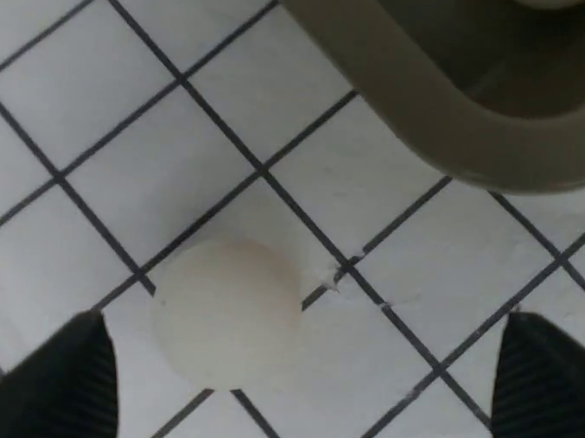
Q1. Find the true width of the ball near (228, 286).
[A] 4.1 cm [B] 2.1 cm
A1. A

